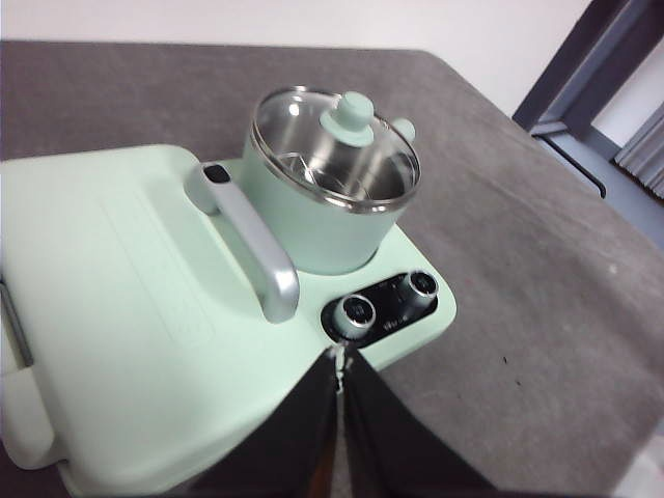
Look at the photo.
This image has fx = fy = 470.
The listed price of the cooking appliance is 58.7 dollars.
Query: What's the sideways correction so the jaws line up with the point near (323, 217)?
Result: It's 14 millimetres left.
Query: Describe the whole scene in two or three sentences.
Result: A pale mint-green cooking appliance sits on a dark grey-brown tabletop. It has a round pot with a clear lid, a large flat cover with a grey handle, and two knobs on a black panel. Dark gripper fingers reach in from the bottom of the view.
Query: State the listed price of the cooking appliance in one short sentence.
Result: The listed price is 58.7 dollars.
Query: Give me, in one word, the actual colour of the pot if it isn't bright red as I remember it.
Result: Green
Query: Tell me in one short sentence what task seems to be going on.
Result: The gripper seems to be approaching a cooking appliance, perhaps to operate it.
